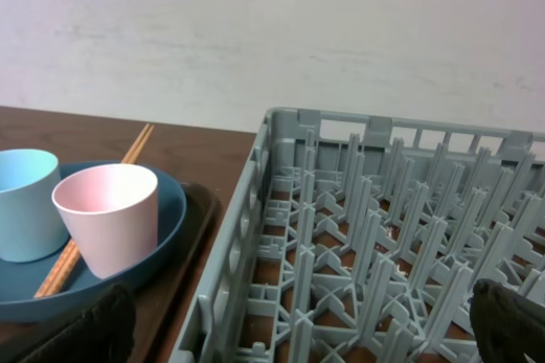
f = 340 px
- Is it the pink cup at (x=106, y=198) or the light blue cup at (x=10, y=177) that is farther from the gripper's fingertips?
= light blue cup
- Answer left or right: which side of the large round blue plate at (x=1, y=282) is the hand on in the photo?
= right
- To get the light blue cup at (x=10, y=177) to the large round blue plate at (x=1, y=282), which way does it have to go in the frame: down or up?
= down
- fingertips short of the large round blue plate at (x=1, y=282) after moving the gripper 10 cm forward?
= yes
